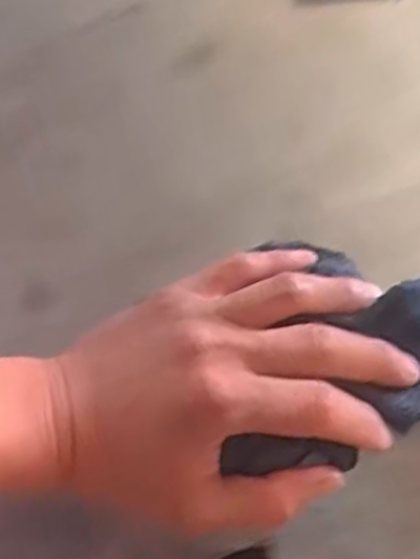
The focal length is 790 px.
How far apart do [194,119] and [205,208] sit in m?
0.05

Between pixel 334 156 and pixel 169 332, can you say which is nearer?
pixel 169 332

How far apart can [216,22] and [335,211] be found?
13.5cm

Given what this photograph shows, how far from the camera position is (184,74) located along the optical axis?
1.476 feet

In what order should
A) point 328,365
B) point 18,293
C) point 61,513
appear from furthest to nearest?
point 18,293, point 61,513, point 328,365

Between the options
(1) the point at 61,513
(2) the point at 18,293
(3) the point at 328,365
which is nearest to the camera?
(3) the point at 328,365

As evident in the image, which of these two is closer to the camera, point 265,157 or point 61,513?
point 61,513

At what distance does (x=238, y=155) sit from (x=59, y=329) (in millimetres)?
135

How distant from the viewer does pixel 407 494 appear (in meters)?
0.37

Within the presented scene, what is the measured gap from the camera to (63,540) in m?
0.38

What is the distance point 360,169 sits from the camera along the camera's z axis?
42.9cm

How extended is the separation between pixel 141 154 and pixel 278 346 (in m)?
0.15

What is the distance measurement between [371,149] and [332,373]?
0.494 feet

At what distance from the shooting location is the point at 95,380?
13.66 inches

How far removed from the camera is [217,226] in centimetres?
42.2

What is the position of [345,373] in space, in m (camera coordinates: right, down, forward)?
(0.060, 0.041, 0.344)

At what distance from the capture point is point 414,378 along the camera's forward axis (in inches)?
14.21

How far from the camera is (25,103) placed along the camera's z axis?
0.45 m

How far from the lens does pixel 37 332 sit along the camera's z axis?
412mm

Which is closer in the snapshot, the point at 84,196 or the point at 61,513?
the point at 61,513

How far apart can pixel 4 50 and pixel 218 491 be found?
0.28m

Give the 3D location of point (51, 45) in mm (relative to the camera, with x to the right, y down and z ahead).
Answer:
(-90, -133, 456)

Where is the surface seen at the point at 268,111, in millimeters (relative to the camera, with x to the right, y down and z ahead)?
(33, -94, 440)
